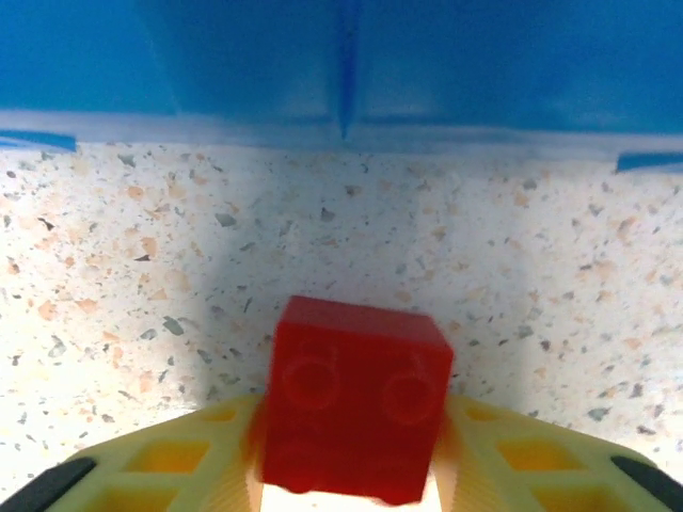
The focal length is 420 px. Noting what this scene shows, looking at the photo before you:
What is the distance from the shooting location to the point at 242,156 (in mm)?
86

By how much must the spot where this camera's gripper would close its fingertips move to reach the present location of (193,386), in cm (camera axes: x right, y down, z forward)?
(-3.5, -0.6, 0.1)

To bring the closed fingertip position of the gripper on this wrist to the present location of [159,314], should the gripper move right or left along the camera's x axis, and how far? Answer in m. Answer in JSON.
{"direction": "left", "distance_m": 0.042}

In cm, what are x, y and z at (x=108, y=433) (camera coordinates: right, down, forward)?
(-5.4, 4.0, 9.6)

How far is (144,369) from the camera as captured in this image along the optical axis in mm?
93

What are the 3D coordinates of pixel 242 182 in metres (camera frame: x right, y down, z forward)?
(-0.021, -0.016, 0.087)

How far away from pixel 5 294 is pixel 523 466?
0.363 ft

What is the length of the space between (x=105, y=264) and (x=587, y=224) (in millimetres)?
103

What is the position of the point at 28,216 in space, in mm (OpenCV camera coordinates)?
(-67, -9, 88)

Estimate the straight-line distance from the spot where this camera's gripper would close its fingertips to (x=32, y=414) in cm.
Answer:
7.3

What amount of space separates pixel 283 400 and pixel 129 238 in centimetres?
4.8

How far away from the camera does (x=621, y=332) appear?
91 millimetres

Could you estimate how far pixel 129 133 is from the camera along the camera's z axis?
8.3 cm

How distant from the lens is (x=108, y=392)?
94 millimetres

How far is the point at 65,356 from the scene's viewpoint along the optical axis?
93mm

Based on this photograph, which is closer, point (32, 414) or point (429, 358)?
point (429, 358)

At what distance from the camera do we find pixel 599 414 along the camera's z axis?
94mm

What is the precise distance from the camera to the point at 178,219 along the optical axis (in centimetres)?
8.8

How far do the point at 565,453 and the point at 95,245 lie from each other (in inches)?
3.84

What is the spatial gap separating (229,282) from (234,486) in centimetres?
4.0

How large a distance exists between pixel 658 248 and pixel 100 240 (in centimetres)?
11.9

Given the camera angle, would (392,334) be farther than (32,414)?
No

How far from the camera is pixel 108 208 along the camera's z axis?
0.088 m
